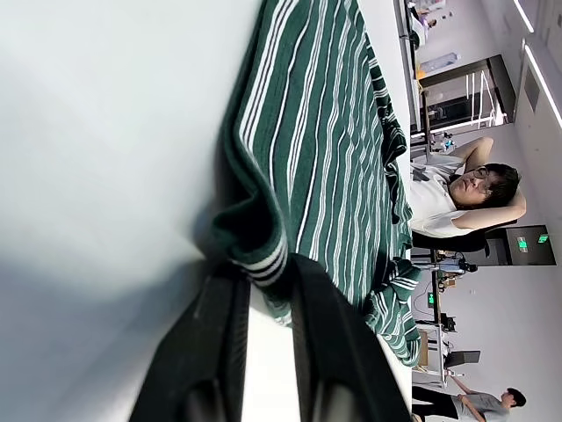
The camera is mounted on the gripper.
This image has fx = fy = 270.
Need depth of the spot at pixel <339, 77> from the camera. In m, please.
~0.184 m.
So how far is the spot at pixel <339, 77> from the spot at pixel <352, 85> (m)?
~0.032 m.
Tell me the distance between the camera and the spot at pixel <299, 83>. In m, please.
~0.129 m.
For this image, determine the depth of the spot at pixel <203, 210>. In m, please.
~0.083 m.
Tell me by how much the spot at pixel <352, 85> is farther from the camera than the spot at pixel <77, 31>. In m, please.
~0.149 m.
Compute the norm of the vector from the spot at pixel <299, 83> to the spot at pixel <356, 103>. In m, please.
~0.109 m.
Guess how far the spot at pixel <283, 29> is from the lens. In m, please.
~0.121 m.
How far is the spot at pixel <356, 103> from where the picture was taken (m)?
~0.218 m.
